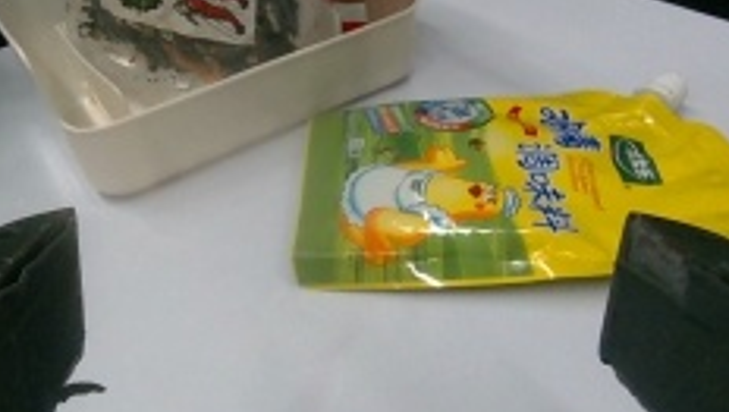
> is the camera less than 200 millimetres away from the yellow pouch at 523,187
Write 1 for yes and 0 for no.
0
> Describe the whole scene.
A yellow and green pouch with a cartoon chicken and blue Chinese lettering lies on a white surface. Behind it to the left is an off-white tray holding clear plastic packaging with dark contents and a printed label. Two dark gripper fingers show at the left and right edges.
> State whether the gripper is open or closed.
Open.
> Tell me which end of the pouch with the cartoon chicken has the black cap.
The cap is white, at the right end.
